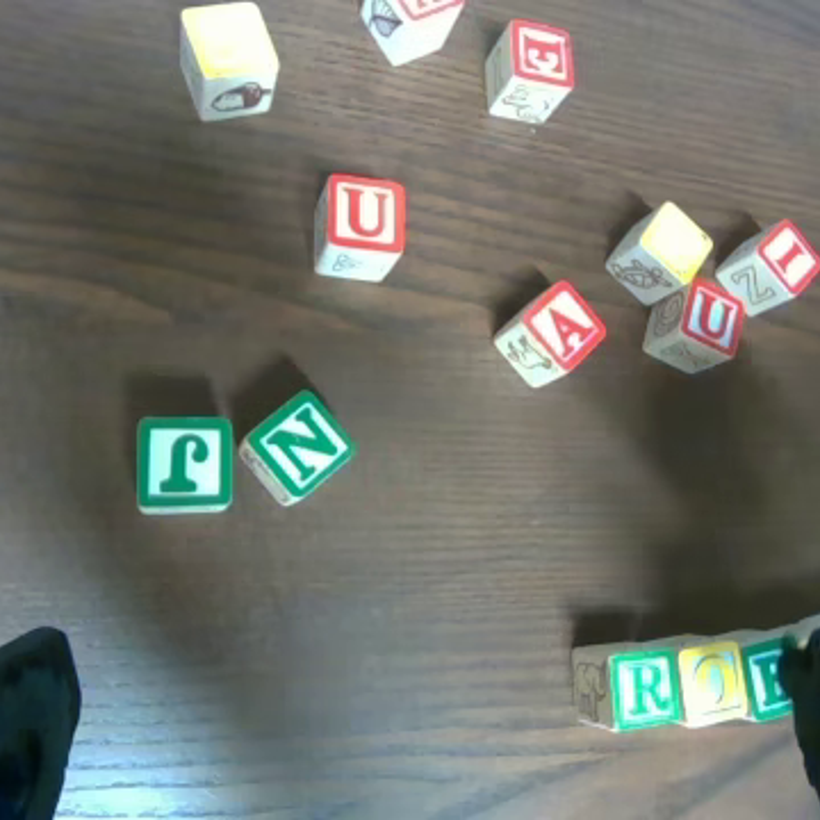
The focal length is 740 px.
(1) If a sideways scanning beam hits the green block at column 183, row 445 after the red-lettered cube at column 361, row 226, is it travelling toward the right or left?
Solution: left
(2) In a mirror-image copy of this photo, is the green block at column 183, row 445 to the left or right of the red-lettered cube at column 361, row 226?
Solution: right
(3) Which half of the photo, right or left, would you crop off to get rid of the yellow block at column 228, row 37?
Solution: left
